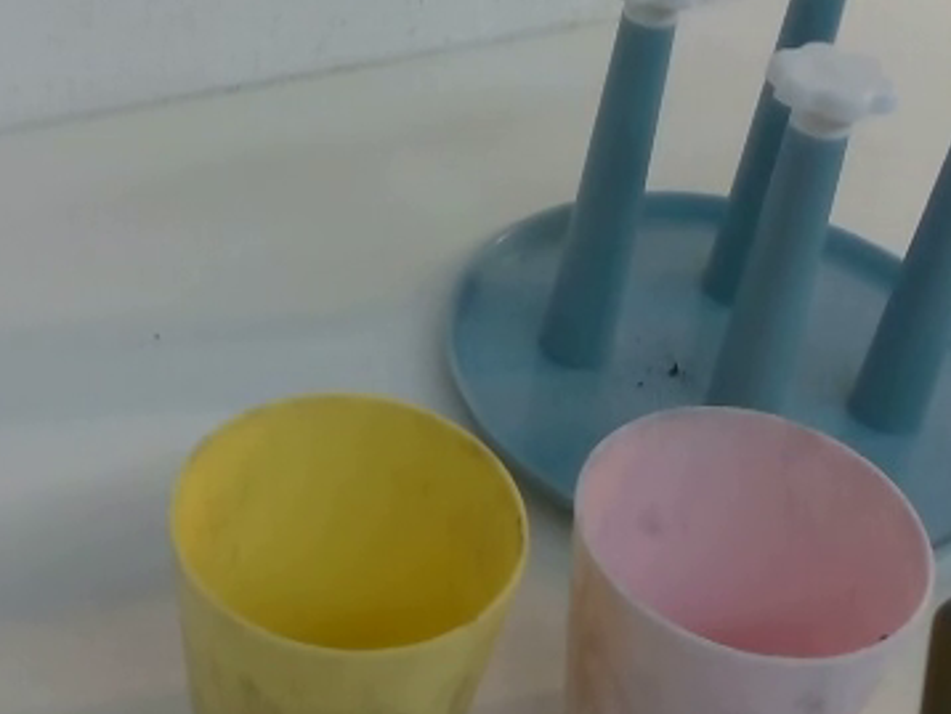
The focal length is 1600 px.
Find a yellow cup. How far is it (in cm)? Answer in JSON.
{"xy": [349, 614], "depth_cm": 38.8}
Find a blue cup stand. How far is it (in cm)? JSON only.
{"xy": [755, 317], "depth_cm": 46.6}
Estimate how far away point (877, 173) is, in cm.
64.8
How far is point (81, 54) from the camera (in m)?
0.57
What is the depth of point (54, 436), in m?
0.46
